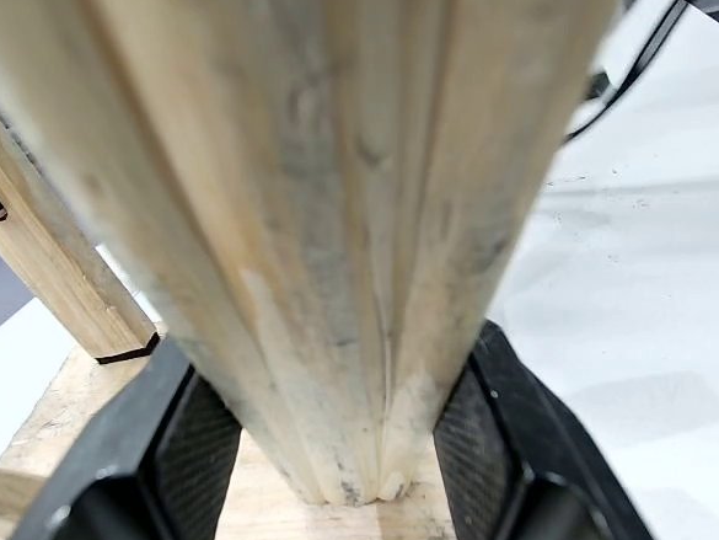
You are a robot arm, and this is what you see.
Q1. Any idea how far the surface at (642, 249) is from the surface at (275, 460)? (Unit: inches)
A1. About 8.5 in.

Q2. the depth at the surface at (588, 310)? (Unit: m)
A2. About 0.183 m.

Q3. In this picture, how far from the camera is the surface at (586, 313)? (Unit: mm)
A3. About 182 mm.

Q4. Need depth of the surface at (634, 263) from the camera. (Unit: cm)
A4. About 19.8 cm.

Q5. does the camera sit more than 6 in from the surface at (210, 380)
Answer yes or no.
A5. No.

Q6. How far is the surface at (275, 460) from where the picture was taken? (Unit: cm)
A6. About 8.5 cm.

